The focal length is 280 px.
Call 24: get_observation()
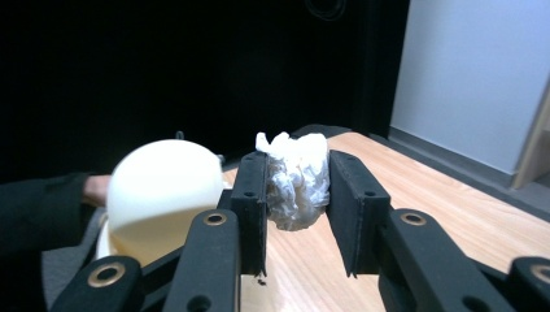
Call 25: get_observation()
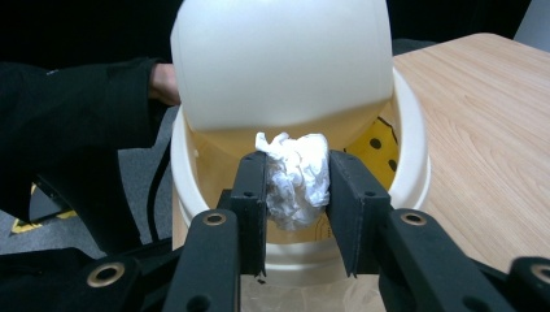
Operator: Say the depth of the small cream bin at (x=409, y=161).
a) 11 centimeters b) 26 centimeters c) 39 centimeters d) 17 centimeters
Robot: a)
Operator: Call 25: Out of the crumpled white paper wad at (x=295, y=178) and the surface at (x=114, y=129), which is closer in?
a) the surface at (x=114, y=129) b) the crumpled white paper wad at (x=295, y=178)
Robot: b)
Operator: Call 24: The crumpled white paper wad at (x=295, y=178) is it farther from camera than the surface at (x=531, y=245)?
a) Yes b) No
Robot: b)
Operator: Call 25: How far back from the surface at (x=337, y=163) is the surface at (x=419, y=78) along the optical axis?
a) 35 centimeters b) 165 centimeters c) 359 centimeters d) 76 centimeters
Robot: a)
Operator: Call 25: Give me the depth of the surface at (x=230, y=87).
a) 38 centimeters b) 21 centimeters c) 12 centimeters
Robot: c)
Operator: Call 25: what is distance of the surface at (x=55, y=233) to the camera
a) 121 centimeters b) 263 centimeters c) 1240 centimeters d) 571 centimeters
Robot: a)
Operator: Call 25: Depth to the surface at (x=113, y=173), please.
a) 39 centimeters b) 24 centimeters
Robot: a)
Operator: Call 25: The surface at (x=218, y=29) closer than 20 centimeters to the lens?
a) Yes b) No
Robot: a)
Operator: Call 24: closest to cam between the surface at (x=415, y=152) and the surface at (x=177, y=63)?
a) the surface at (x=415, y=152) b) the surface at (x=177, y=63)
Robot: b)
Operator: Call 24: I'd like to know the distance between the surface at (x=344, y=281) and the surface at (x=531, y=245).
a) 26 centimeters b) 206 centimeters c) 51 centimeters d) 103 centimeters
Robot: a)
